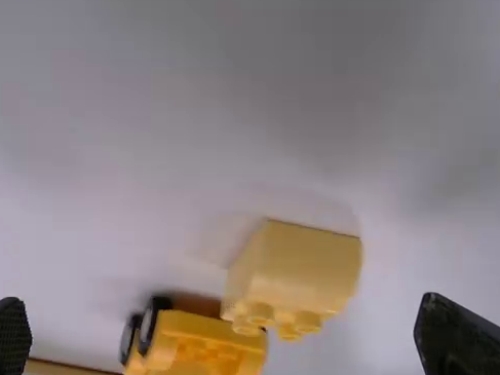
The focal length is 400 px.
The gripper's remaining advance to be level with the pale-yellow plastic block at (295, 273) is 0.022m.
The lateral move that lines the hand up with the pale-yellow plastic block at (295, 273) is 0.022m to the right.
